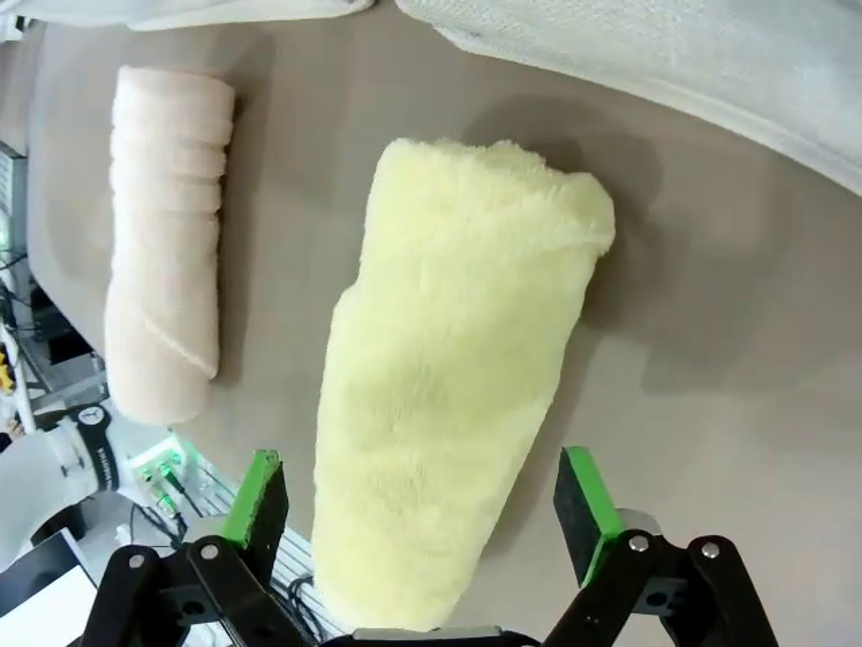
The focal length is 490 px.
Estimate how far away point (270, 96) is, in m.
0.236
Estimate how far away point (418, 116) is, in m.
0.199
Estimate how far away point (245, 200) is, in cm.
26.1
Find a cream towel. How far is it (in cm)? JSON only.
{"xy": [455, 317], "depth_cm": 13.4}
